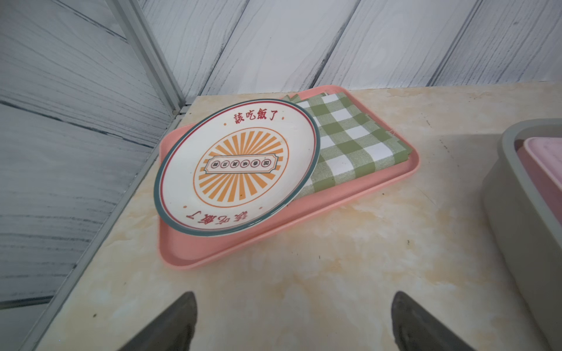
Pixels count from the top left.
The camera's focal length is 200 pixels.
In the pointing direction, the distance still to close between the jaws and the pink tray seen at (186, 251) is 0.081 m.
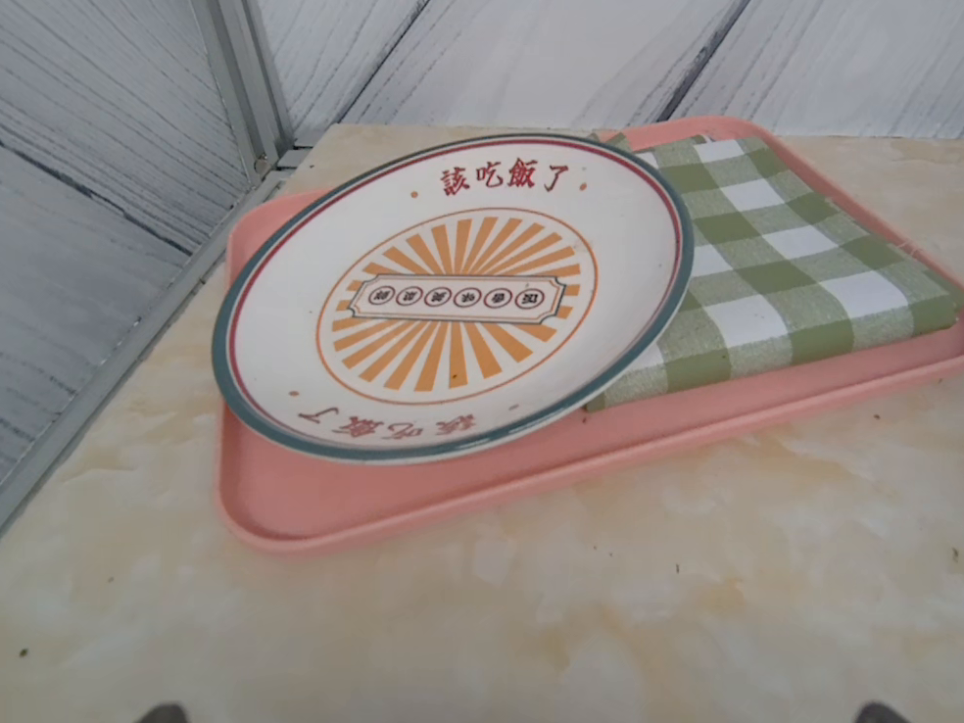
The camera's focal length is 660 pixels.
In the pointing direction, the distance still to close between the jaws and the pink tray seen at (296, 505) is 0.114 m.
